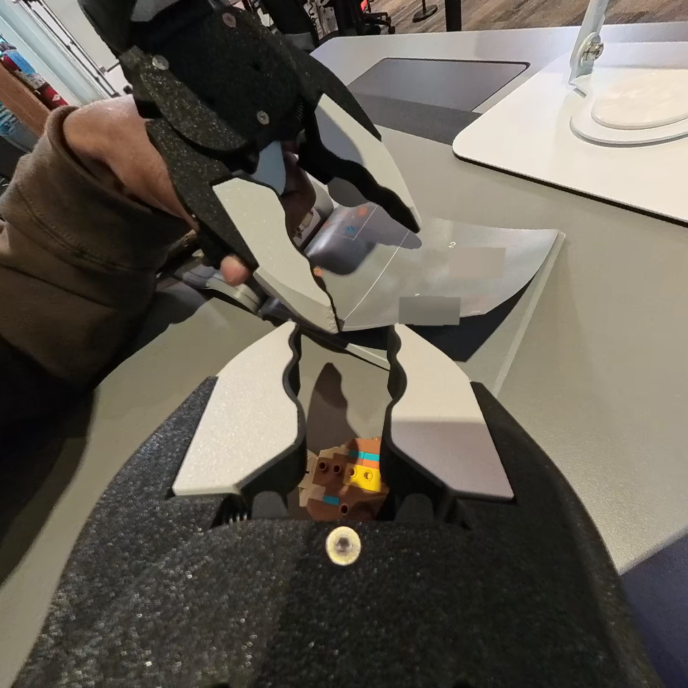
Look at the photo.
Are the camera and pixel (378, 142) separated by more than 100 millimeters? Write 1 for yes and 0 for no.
1

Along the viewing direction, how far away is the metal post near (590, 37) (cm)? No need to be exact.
roughly 22 centimeters

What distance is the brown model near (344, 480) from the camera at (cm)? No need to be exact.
roughly 14 centimeters

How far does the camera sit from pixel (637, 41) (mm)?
roughly 248 millimeters

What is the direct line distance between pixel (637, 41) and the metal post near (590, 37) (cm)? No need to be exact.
roughly 7 centimeters

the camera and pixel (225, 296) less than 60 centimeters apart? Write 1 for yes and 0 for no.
1

